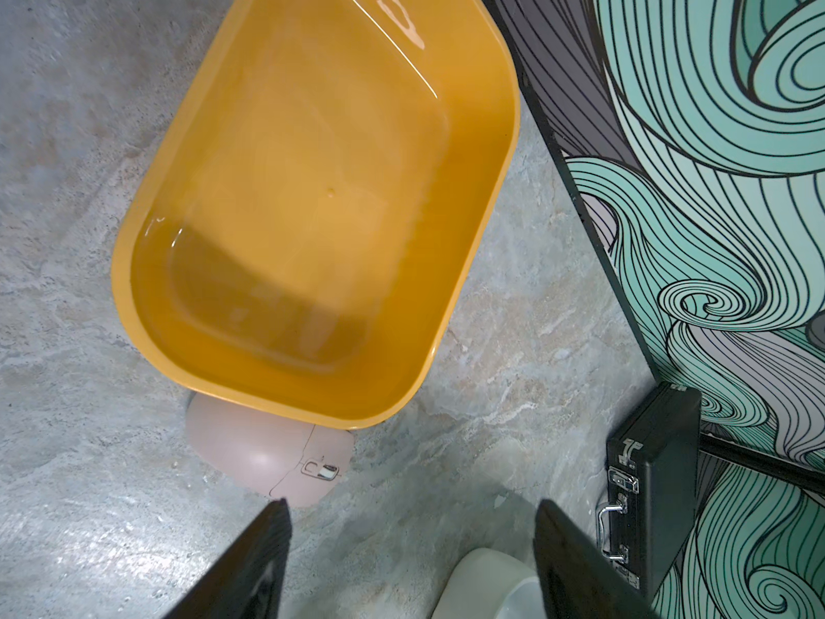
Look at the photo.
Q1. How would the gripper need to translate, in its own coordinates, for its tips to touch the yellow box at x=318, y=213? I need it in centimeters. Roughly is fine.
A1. The move that takes the tool tip to the yellow box, in its own frame, is 6 centimeters left, 4 centimeters up and 17 centimeters forward.

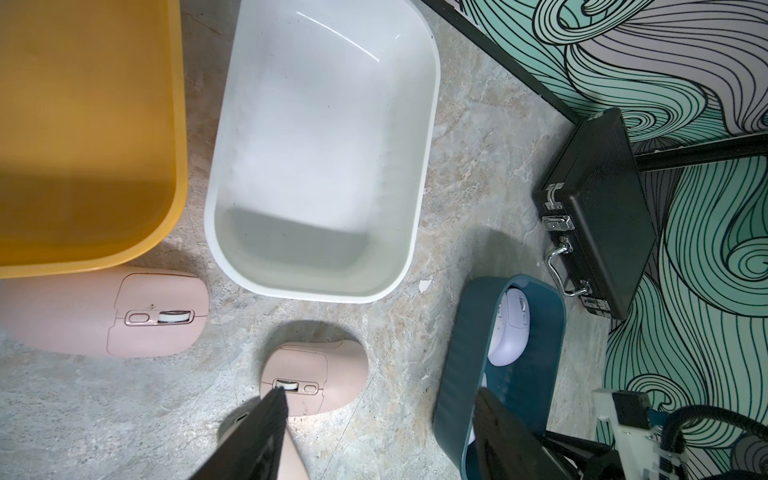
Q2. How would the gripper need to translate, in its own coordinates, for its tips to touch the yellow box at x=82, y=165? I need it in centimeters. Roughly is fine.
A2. The move that takes the tool tip to the yellow box at x=82, y=165, in its own frame, is 20 centimeters left, 5 centimeters up and 12 centimeters forward.

